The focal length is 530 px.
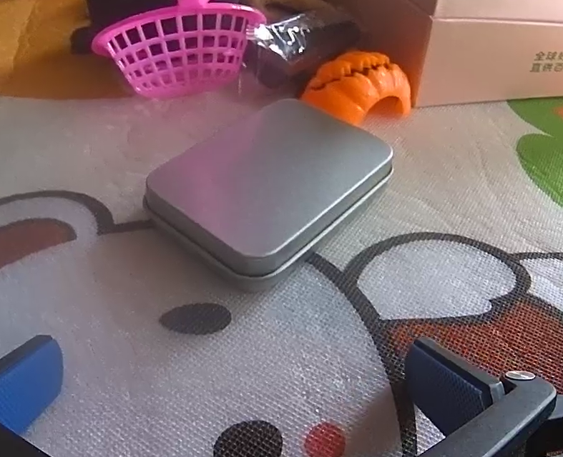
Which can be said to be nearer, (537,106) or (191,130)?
(191,130)

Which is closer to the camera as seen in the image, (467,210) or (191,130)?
(467,210)

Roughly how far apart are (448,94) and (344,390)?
0.593 ft

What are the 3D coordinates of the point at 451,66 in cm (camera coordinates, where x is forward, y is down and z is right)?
(25.8, -8.3, 8.9)

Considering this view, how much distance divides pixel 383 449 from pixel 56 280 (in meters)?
0.12

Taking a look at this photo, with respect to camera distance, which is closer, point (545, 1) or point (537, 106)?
point (545, 1)

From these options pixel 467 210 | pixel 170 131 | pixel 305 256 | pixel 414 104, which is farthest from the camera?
pixel 414 104

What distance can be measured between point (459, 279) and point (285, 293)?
64mm

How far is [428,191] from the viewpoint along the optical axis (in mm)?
222

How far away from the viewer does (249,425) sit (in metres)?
0.14

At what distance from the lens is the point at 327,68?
0.797 ft

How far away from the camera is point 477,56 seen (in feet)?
0.85

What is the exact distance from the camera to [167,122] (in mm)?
247

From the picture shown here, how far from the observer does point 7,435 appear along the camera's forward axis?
7.2cm

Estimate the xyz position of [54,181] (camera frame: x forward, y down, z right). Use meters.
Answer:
(0.212, -0.020, -0.095)

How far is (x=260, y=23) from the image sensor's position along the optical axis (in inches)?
9.46

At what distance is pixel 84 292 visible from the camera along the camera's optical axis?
0.17 m

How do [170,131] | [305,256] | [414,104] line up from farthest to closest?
[414,104] > [170,131] > [305,256]

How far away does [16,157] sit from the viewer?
222mm

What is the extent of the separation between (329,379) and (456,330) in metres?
0.05

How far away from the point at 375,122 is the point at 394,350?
12.9cm

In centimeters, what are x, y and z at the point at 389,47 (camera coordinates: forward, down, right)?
(27.4, -9.7, 5.9)

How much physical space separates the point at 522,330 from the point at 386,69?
0.443 feet
